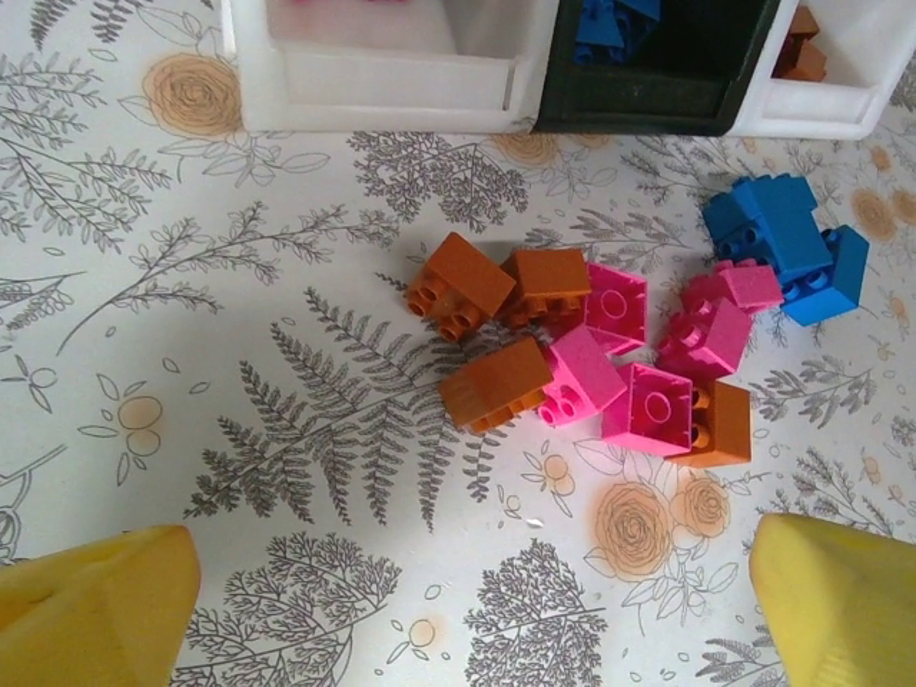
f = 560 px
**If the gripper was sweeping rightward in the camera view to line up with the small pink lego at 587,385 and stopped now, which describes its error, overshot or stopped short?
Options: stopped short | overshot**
stopped short

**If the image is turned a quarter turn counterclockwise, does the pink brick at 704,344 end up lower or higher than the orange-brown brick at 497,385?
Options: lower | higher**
higher

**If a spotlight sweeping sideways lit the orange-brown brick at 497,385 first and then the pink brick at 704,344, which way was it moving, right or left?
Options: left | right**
right

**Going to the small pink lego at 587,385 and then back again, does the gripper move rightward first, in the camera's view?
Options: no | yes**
yes

